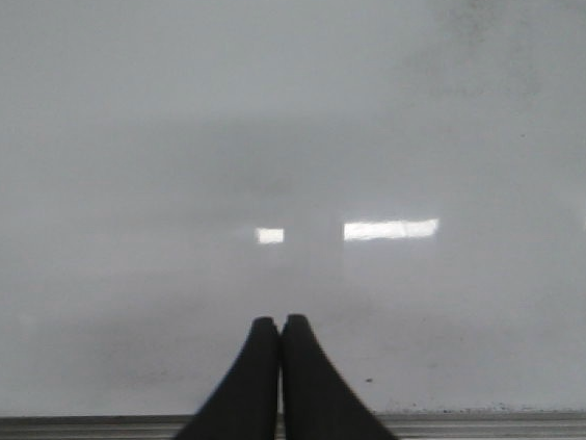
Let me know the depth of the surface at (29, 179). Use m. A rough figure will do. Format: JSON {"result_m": 0.19}
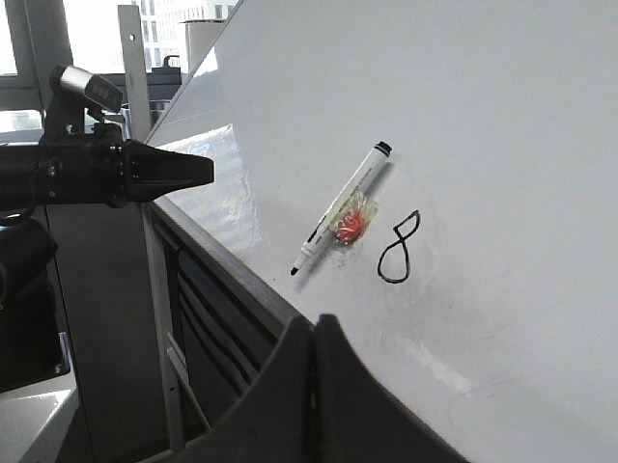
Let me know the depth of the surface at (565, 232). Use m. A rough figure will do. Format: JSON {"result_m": 0.28}
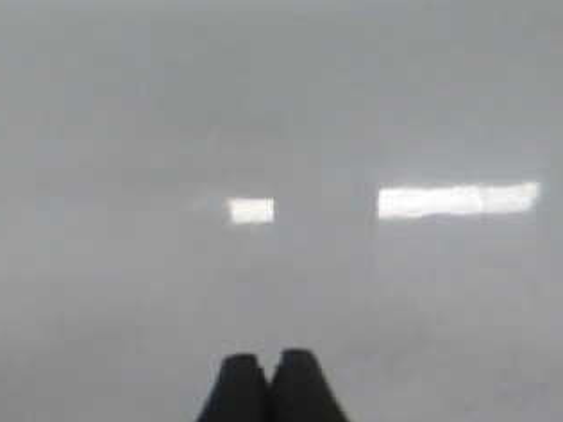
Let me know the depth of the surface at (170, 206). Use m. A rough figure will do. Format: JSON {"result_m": 0.19}
